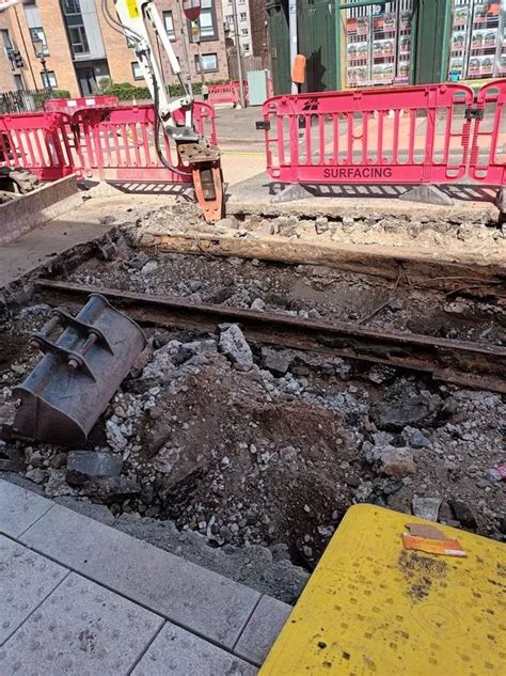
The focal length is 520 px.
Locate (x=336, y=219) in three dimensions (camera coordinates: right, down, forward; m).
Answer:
(1.30, -1.84, 8.16)

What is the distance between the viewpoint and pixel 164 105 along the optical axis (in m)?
8.47

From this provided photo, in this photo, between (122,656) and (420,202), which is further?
(420,202)

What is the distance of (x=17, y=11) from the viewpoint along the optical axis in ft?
139

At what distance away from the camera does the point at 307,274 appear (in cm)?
693

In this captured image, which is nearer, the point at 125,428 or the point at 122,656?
the point at 122,656

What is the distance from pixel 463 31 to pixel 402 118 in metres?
2.59

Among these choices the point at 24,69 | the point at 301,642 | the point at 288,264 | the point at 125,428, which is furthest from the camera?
the point at 24,69

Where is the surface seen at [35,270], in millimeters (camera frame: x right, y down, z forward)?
(-2868, -888, 6930)

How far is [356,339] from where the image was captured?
519 centimetres

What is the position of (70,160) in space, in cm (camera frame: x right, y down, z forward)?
(-373, -363, 1076)

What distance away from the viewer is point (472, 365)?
15.5 ft

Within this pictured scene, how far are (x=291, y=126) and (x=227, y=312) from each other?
4.44 meters

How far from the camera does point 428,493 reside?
358 cm

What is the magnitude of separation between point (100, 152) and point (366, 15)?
955 cm

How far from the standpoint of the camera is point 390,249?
22.9 feet

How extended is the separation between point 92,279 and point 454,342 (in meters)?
4.79

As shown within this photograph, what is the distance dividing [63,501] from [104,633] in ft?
3.64

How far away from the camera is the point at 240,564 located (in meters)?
2.98

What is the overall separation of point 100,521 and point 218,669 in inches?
48.7

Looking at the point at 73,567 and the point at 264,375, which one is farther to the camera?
the point at 264,375

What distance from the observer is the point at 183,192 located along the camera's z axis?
32.8 ft

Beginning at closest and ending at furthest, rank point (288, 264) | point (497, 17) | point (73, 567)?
point (73, 567) → point (288, 264) → point (497, 17)
